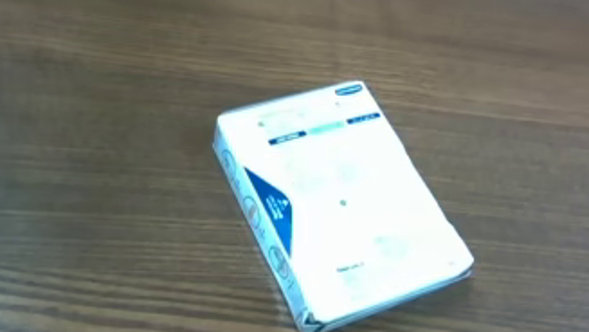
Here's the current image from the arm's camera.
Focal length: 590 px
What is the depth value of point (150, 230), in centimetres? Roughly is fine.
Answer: 26 cm.
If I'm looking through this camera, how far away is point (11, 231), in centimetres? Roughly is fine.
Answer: 24 cm.
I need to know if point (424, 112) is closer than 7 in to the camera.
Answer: Nope.
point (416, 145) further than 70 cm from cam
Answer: Nope.
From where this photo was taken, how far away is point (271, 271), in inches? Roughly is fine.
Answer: 10 in.
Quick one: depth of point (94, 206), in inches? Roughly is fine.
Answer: 10 in.
